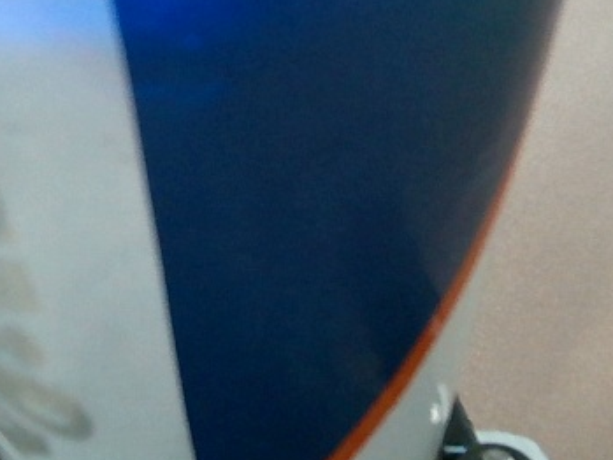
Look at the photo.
the can at (253,79) lateral offset from jaws	Right by 8 millimeters
depth of the can at (253,79)	49 millimeters
vertical error from the gripper's centerline to the can at (253,79), wrist view	Up by 77 millimeters
